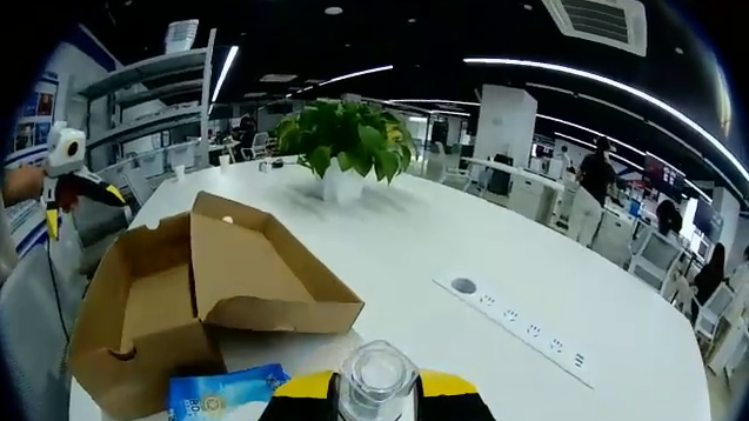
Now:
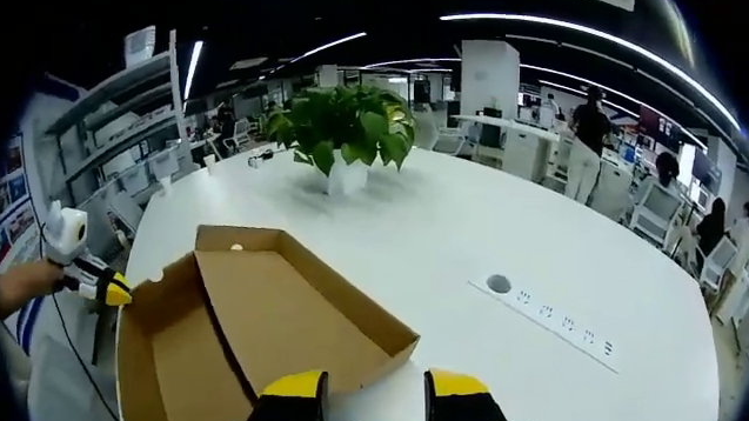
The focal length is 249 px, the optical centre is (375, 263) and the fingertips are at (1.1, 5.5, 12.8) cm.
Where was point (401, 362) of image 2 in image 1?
[344, 328]
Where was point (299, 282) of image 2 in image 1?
[275, 261]
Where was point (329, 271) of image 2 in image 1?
[303, 249]
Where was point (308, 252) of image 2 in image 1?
[289, 233]
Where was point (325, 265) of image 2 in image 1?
[300, 244]
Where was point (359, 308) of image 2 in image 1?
[321, 279]
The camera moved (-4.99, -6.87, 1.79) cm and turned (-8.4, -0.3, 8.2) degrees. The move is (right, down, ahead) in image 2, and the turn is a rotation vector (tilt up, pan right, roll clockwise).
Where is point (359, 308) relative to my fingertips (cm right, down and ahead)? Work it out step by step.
In image 1: (321, 279)
Lens distortion: small
With the camera's turn undone = (321, 279) rotated by (8.4, 0.3, -8.2) degrees = (323, 250)
Disparity in y = 250 - 308 = -58 px
Pixels from centre = 250 - 263 = -13 px
Depth = (focal length * move down - pixels from centre * move ahead) / disparity = (249 * (-6.87) - (-13) * 1.79) / (-58) = (-1710.63 - (-23.27)) / (-58) = -1687.36 / (-58) = 29.1 cm
Right of the camera = (x - centre x) * depth / focal length = (359 - 375) * 29.1 / 249 = -1.9 cm
Down from the camera = (y - centre y) * depth / focal length = (308 - 263) * 29.1 / 249 = 5.3 cm
From the fingertips = (right, down, depth) - fingertips = (-1.9, 5.3, 29.1) - (1.1, 5.5, 12.8) = (-3.0, -0.2, 16.3) cm
Between the fingers? no
